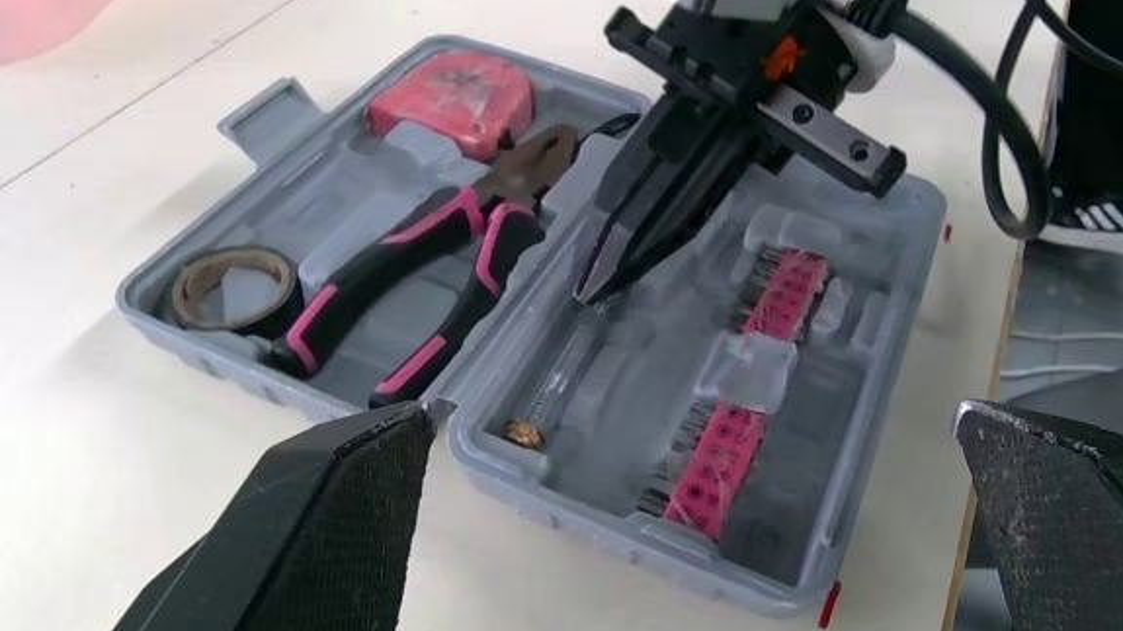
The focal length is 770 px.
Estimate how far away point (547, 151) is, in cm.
31.8
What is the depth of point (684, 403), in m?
0.252
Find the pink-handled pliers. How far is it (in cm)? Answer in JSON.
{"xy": [422, 251], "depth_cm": 28.2}
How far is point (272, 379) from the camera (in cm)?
23.6
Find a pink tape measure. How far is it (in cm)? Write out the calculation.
Location: (456, 90)
Edge pixels: (392, 82), (532, 120)
Size in pixels = sqrt((532 - 392)**2 + (120 - 82)**2) = 145 px
Physical size ~ 6.2 cm
Depth = focal length * physical size / size in pixels = 770 * 6.2 / 145 = 32.9 cm
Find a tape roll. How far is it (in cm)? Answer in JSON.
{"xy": [221, 284], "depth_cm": 26.9}
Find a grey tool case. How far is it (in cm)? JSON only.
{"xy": [860, 467], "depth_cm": 23.0}
